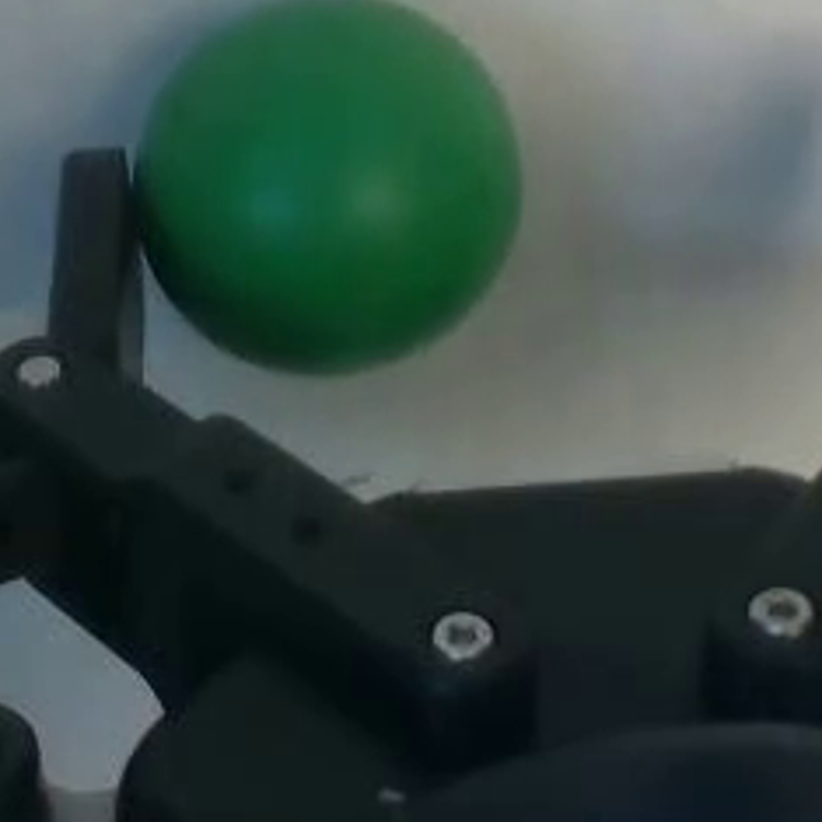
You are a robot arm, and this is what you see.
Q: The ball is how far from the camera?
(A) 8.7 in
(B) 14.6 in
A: A
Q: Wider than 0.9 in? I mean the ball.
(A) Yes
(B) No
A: A
